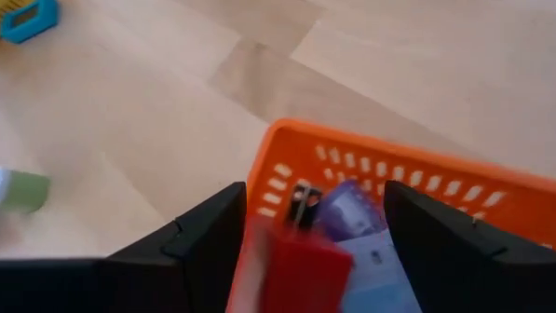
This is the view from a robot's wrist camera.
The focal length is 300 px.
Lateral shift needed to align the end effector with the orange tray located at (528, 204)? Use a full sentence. Measured sideways from the fingers, the position of the orange tray is 71 millimeters to the right.
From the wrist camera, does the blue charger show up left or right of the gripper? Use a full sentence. Compared with the jaws, the blue charger is off to the left.
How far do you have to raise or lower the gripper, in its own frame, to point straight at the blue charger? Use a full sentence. In the wrist view, the vertical jog that puts the tool tip in line with the blue charger is 67 millimeters up.
